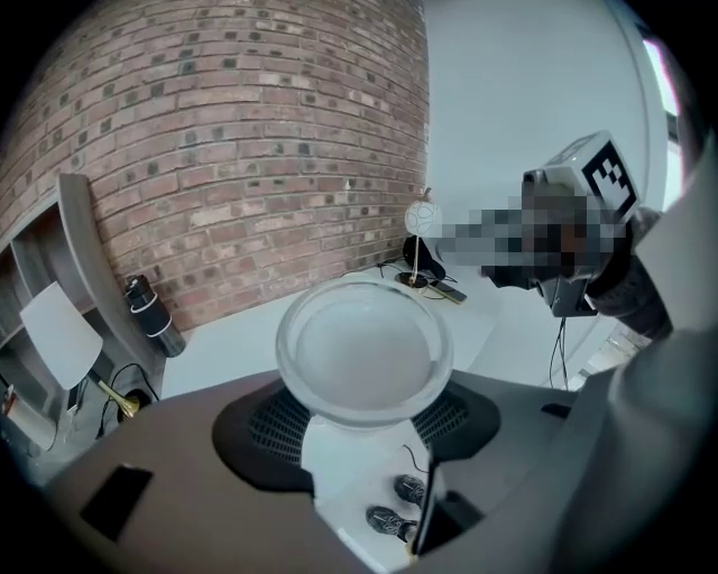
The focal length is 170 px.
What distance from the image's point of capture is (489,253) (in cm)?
12.2

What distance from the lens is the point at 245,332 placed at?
0.47m

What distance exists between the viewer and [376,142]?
0.57 m

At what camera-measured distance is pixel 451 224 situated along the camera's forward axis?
32.37 inches

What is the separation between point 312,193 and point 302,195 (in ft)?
0.12

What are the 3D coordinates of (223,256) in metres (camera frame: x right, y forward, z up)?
(-0.416, 0.441, 0.087)

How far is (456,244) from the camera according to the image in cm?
13.8

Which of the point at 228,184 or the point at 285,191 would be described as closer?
the point at 228,184

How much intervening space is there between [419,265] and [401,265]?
0.12 m

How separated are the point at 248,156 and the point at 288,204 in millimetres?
194

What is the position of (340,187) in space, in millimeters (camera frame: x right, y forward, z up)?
(-66, 585, 364)

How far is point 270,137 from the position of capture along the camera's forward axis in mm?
373

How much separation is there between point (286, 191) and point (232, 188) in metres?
0.17

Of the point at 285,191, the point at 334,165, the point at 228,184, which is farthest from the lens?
the point at 334,165

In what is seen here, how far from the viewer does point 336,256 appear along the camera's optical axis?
0.71 m

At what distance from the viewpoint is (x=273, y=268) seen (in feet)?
1.85
